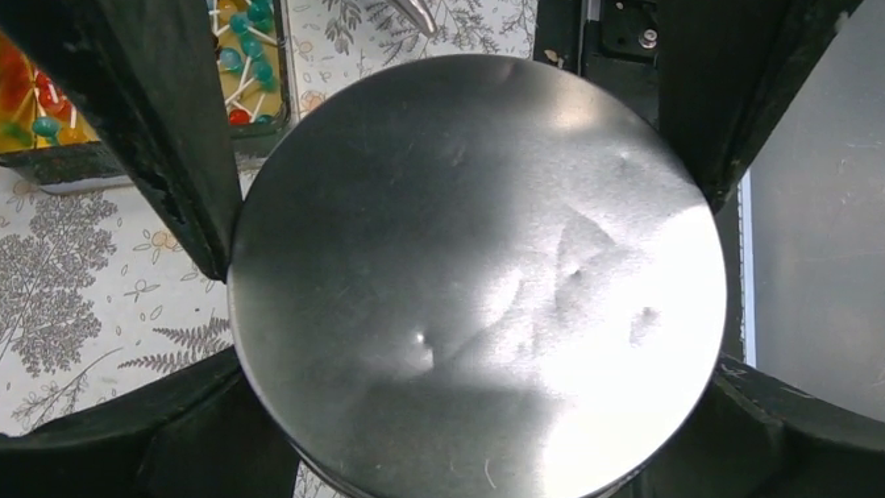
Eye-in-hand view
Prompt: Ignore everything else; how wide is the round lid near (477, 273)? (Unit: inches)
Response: About 3.1in.

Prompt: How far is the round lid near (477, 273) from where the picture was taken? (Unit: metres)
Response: Maybe 0.090m.

